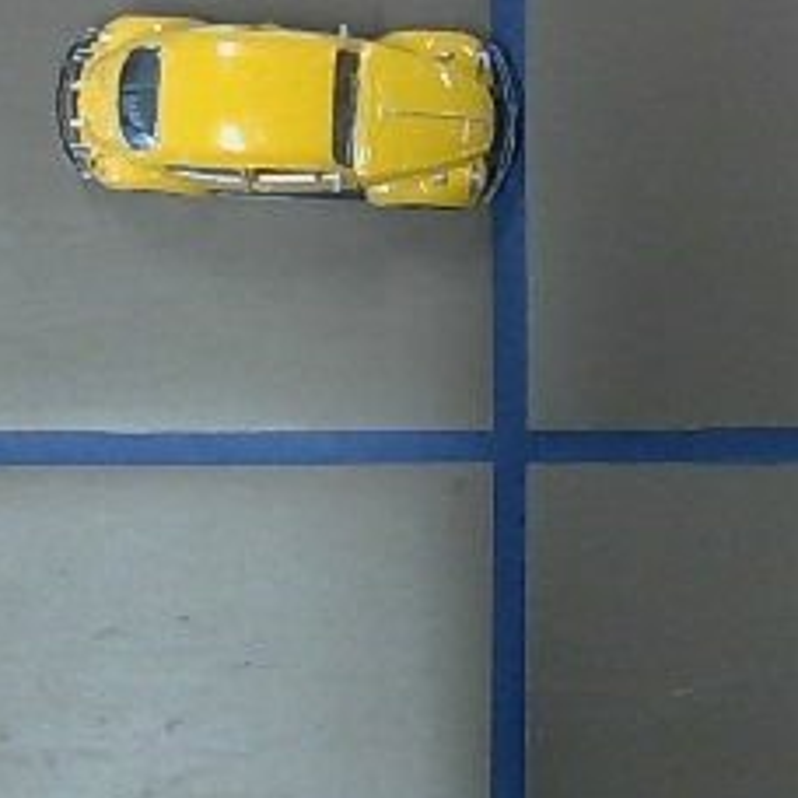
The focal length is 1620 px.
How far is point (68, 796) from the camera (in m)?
0.49
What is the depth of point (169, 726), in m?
0.49
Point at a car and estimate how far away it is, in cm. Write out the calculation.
Position in the image: (190, 106)
Edges: (56, 100), (514, 122)
Apparent size = sqrt((514 - 56)^2 + (122 - 100)^2) = 459 px
Actual size ≈ 13.0 cm
Distance from the camera = focal length * actual size / apparent size = 1620 * 13.0 / 459 = 45.9 cm
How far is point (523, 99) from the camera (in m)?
0.47
